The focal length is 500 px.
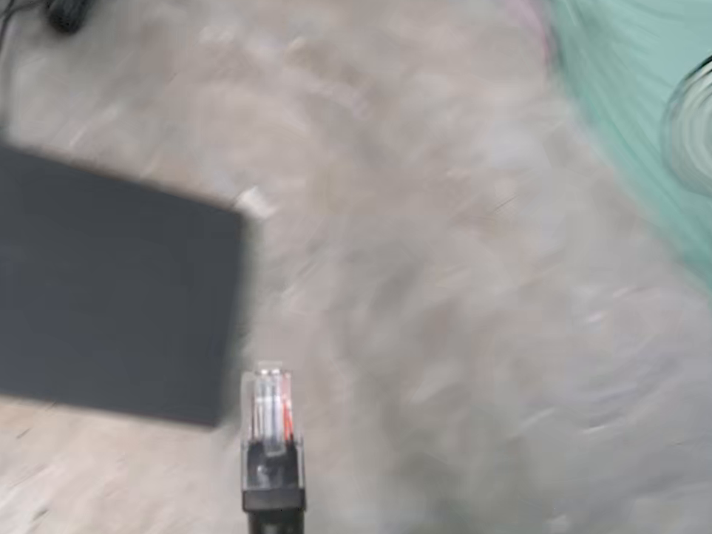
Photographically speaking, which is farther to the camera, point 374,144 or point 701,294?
point 701,294

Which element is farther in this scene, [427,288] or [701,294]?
[701,294]

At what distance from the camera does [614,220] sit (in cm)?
44.4

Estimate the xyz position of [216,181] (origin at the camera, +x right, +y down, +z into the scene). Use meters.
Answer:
(-0.080, -0.045, 0.277)

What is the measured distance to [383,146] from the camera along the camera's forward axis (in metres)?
0.349

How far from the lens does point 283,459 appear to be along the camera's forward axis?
0.288 feet

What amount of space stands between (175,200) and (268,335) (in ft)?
0.265

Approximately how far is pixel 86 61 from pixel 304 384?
0.206 m

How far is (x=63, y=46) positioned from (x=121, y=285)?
14.4 cm

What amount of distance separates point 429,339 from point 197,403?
0.153m

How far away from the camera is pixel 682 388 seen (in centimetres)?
41.0

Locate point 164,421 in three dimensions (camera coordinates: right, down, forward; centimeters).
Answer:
(-8.2, 6.1, 19.9)

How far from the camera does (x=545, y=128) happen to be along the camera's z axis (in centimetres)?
44.2

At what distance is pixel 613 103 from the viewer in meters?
0.475

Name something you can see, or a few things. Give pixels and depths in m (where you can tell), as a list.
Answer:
- clear plastic network plug (270, 410)
- grey marbled counter (432, 321): 0.318 m
- flat black rectangular switch (16, 275): 0.189 m

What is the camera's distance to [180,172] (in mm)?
268

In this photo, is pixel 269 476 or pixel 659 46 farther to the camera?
pixel 659 46

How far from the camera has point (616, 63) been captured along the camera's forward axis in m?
0.462
